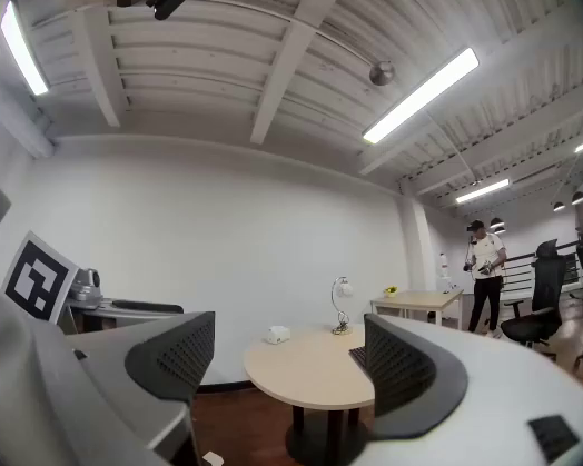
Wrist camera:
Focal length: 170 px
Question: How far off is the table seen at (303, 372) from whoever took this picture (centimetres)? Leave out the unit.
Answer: 63

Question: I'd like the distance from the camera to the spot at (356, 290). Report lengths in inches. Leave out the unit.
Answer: 84

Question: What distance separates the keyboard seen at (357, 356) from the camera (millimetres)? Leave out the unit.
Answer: 707

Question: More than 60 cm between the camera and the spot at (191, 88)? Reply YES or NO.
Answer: YES.

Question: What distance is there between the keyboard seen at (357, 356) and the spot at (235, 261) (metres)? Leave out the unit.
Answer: 1.23

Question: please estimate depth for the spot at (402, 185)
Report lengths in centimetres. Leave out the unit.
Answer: 309

